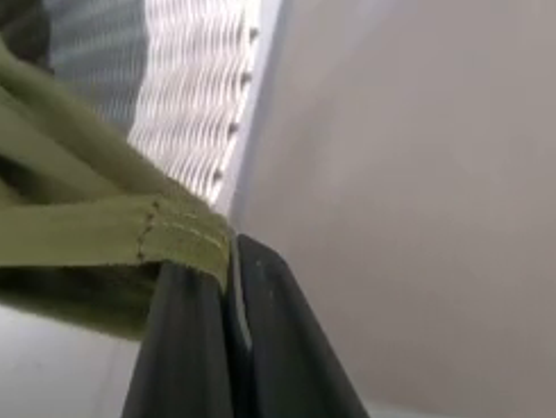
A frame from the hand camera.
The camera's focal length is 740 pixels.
which farther the surface at x=255, y=139 vs the surface at x=375, y=228	the surface at x=255, y=139
sensor-to-surface at x=434, y=219 distance	1.054 metres
distance camera to the surface at x=445, y=10	1.197 metres
estimated depth of the surface at x=180, y=3	0.666 metres
viewer distance to the surface at x=461, y=28	1.166 metres
camera-to-surface at x=368, y=78 distance	1.212 metres
point-to-point distance the surface at x=445, y=10–the surface at x=434, y=219	0.346 metres
